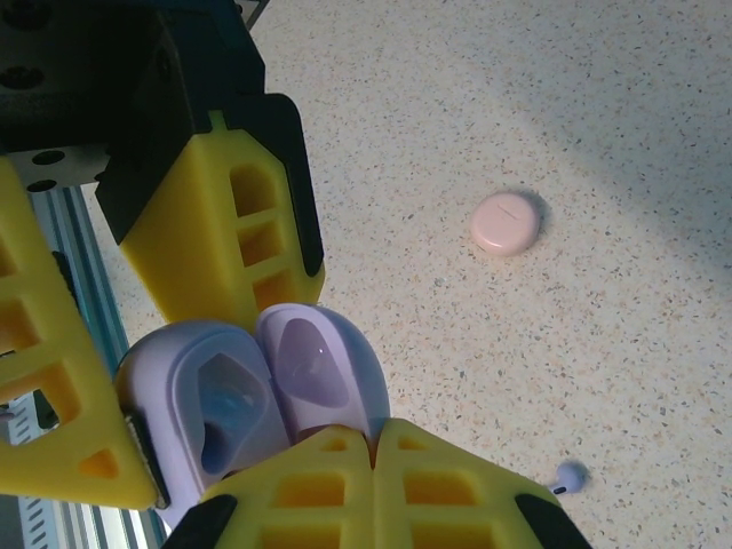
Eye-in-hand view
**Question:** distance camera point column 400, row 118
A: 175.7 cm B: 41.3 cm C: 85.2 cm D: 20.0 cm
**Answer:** B

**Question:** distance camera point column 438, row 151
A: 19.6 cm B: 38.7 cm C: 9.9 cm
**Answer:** B

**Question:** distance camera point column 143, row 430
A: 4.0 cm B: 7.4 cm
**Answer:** B

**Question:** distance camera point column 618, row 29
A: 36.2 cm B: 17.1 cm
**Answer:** A

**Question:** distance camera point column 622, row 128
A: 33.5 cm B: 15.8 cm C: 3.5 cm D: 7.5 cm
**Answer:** A

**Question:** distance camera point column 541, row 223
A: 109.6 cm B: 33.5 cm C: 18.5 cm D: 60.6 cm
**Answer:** B

